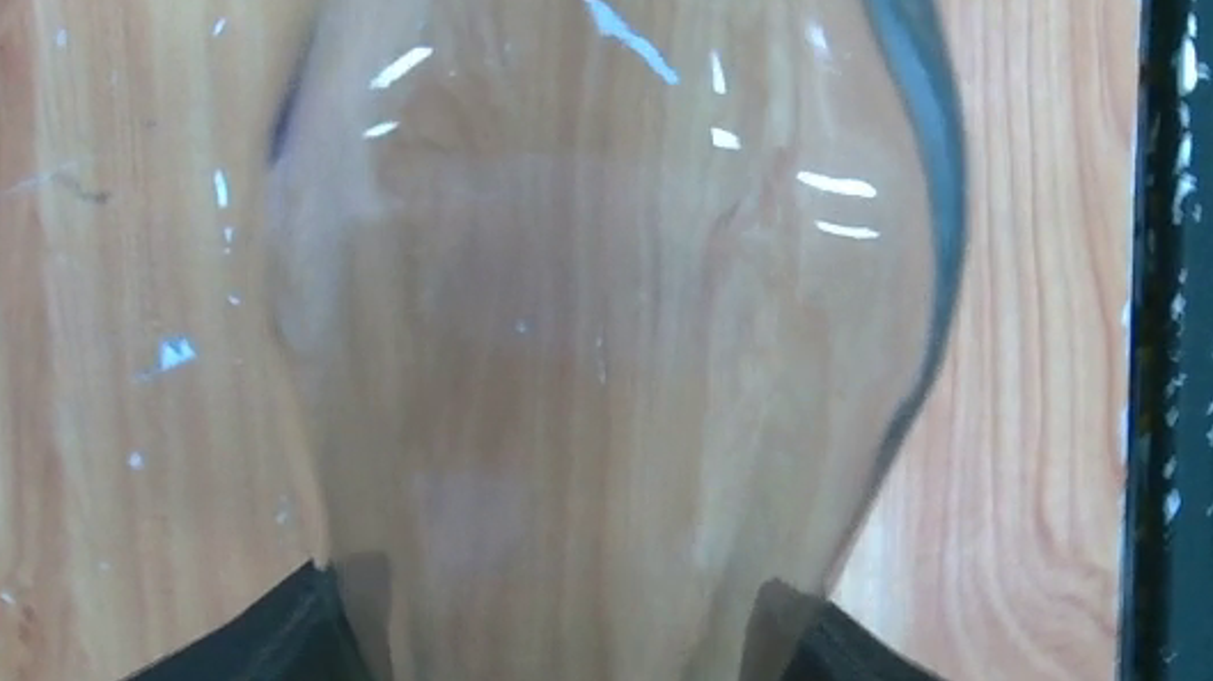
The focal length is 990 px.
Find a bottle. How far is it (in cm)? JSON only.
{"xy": [615, 177], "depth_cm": 22.7}
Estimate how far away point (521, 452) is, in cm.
23.4
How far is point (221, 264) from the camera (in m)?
0.240
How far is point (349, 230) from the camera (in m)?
0.236
